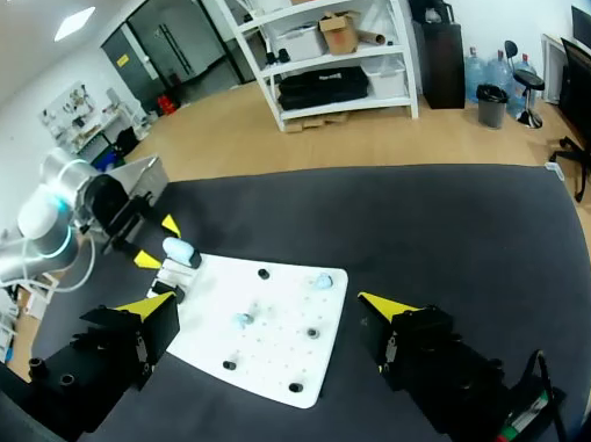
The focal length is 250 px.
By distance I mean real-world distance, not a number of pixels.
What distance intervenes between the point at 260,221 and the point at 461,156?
56.84 inches

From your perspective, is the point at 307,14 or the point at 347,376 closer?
the point at 347,376

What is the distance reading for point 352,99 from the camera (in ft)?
5.621

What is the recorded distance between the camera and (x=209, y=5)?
2.320 metres

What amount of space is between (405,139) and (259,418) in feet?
5.538

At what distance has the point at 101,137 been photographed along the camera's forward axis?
3088 mm

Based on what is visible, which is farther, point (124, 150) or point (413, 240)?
point (124, 150)

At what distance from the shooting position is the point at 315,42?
1328mm

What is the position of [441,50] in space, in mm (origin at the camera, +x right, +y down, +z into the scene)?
(1073, -1183, 1195)

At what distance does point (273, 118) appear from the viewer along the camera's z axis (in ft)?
7.413

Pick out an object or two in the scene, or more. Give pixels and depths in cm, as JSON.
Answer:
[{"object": "board", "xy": [271, 347], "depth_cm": 24.3}]

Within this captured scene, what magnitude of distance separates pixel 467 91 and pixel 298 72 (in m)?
1.485

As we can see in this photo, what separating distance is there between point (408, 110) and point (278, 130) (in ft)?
3.727

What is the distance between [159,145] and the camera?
299.8 cm

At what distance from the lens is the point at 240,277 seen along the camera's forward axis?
31.5 cm

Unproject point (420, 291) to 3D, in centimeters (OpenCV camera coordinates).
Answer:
(13.7, 7.7, 23.5)

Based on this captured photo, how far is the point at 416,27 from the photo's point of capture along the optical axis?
1254 millimetres

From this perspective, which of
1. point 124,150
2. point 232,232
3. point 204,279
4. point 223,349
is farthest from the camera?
point 124,150
